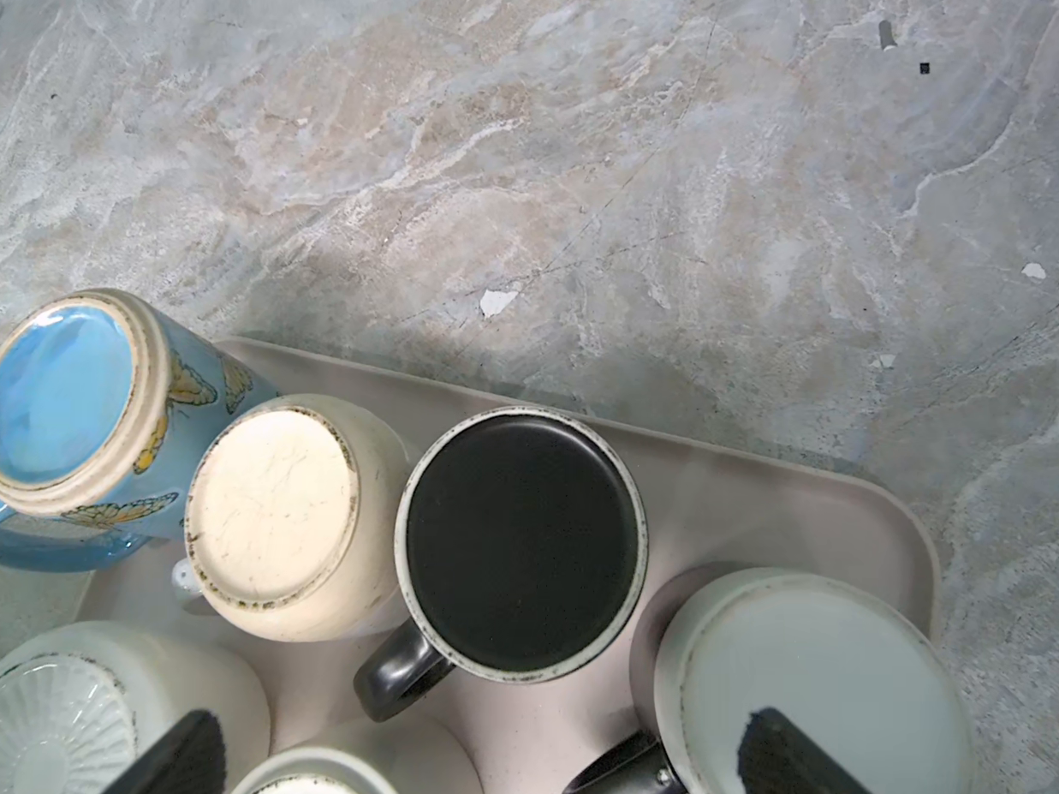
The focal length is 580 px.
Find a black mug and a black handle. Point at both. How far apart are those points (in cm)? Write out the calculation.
Black mug: at (520, 540), depth ≈ 18.0 cm
Black handle: at (628, 782), depth ≈ 18.2 cm
Offset across the image ≈ 7.9 cm
Depth offset = 18.2 - 18.0 = 0.2 cm
Straight-line distance = sqrt(offset across the image^2 + depth offset^2) = sqrt(7.9^2 + 0.2^2) = 7.9 cm
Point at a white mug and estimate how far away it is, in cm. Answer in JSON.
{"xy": [297, 486], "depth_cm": 20.5}
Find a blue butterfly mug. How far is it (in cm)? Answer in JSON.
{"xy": [109, 397], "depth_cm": 20.7}
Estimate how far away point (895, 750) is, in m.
0.14
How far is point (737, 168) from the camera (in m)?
0.31
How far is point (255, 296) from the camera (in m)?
0.35
